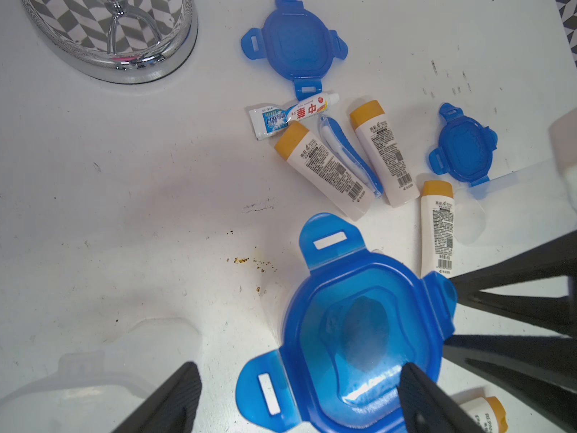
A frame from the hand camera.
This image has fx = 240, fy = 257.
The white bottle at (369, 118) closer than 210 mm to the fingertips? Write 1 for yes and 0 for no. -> 0
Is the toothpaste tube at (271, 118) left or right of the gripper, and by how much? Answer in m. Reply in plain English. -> The side-to-side move that centers the gripper on the toothpaste tube at (271, 118) is 0.019 m to the left.
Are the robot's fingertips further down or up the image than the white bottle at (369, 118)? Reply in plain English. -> In the image, the robot's fingertips appear further down.
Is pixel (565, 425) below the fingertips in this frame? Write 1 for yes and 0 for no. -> 1.
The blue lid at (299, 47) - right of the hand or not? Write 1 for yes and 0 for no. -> 1
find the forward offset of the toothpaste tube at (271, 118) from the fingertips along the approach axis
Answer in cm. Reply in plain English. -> The approach depth from the fingertips to the toothpaste tube at (271, 118) is about 22.7 cm.
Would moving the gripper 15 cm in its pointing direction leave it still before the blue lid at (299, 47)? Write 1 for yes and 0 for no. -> 1
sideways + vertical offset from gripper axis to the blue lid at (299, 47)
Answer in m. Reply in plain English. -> Aligning the claw with the blue lid at (299, 47) in the gripper frame takes 0.013 m to the right and 0.141 m up.
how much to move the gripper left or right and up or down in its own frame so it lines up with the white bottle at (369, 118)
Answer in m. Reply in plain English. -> In gripper coordinates, pointing the fingers straight at the white bottle at (369, 118) calls for a shift of 0.094 m to the right and 0.072 m up.
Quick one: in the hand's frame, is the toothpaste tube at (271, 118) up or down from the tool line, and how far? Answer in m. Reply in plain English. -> The up/down move of the end effector in its own frame that lines it up with the toothpaste tube at (271, 118) is 0.073 m up.
